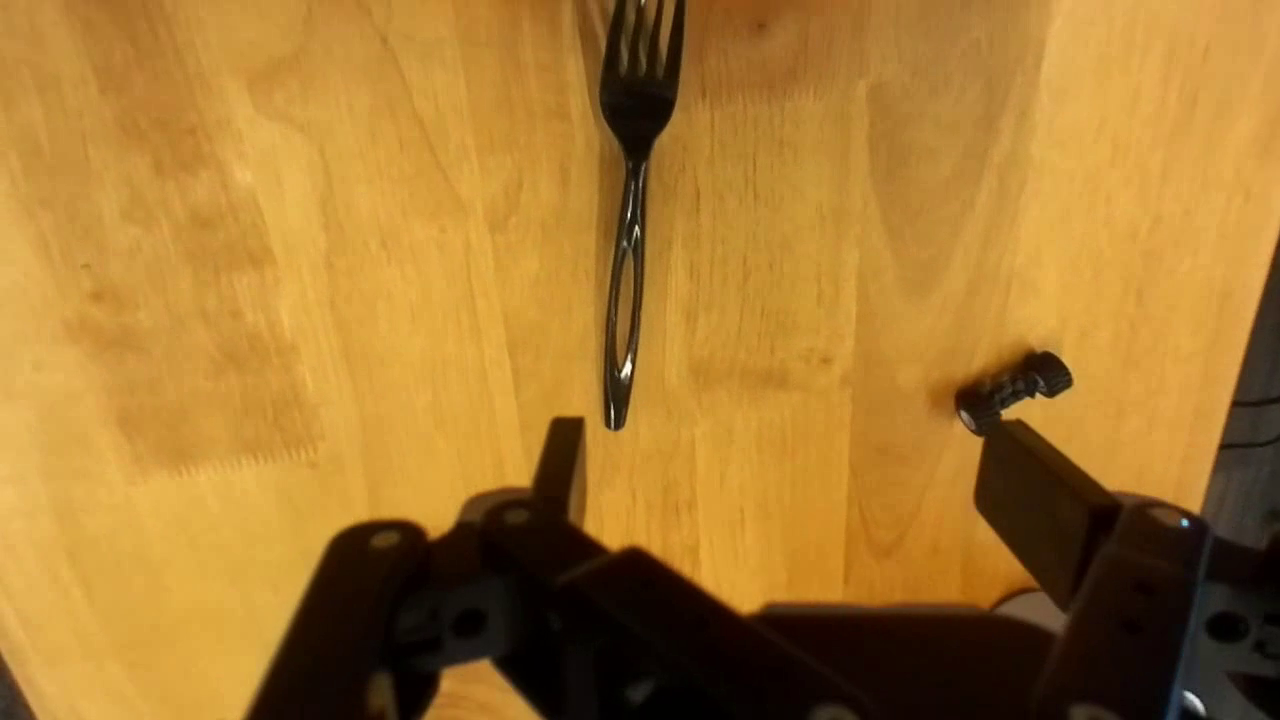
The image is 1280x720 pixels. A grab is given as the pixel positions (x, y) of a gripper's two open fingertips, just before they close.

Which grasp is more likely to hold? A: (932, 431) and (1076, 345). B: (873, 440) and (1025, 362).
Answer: A

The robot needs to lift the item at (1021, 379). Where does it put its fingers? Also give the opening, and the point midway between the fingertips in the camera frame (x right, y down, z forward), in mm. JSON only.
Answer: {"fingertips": [[994, 357], [1011, 411]], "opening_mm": 34, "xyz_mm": [172, 10, 350]}

